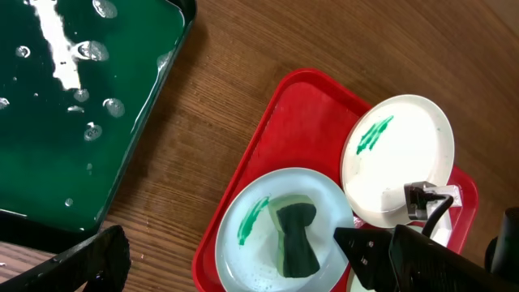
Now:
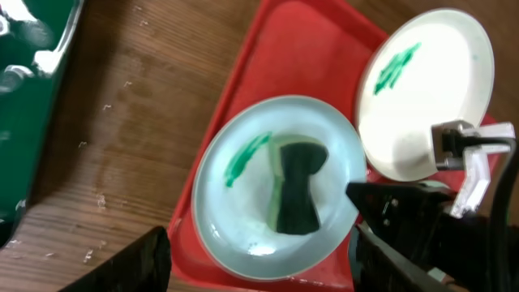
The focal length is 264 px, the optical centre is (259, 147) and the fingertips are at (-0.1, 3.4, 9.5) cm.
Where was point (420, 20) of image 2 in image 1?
[392, 100]
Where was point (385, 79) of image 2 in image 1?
[365, 142]
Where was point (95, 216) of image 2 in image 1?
[140, 233]
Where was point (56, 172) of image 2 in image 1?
[119, 196]
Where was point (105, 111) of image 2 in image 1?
[159, 153]
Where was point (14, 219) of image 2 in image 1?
[92, 230]
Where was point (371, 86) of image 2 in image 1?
[353, 147]
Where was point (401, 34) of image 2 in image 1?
[378, 109]
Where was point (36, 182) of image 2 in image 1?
[110, 205]
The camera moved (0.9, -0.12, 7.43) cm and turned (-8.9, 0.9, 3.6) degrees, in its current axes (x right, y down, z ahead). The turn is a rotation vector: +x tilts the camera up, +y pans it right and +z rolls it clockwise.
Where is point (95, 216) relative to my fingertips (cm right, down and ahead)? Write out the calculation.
In image 1: (140, 233)
Lens distortion: small
Corrected for the turn = (140, 233) rotated by (8.9, -0.9, -3.6) degrees = (144, 197)
Disparity in x = 144 - 95 = 49 px
Pixels from centre = 144 - 259 = -115 px
Depth = (focal length * move right - pixels from centre * move ahead) / disparity = (264 * 0.9 - (-115) * 7.43) / 49 = (237.6 - (-854.45)) / 49 = 1092.05 / 49 = 22.3 cm
Right of the camera ≈ -14.1 cm
Down from the camera ≈ 5.9 cm
From the fingertips = (right, down, depth) - fingertips = (-14.1, 5.9, 22.3) - (-0.1, 3.4, 9.5) = (-14.0, 2.5, 12.8) cm
Would closing now pinch that exact spot? no
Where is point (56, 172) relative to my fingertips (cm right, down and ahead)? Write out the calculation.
In image 1: (119, 196)
Lens distortion: small
Corrected for the turn = (119, 196) rotated by (8.9, -0.9, -3.6) degrees = (118, 163)
Disparity in x = 118 - 56 = 62 px
Pixels from centre = 118 - 259 = -141 px
Depth = (focal length * move right - pixels from centre * move ahead) / disparity = (264 * 0.9 - (-141) * 7.43) / 62 = (237.6 - (-1047.63)) / 62 = 1285.23 / 62 = 20.7 cm
Right of the camera ≈ -16.1 cm
Down from the camera ≈ 2.0 cm
From the fingertips = (right, down, depth) - fingertips = (-16.1, 2.0, 20.7) - (-0.1, 3.4, 9.5) = (-16.0, -1.4, 11.2) cm
Would closing now pinch that exact spot? no
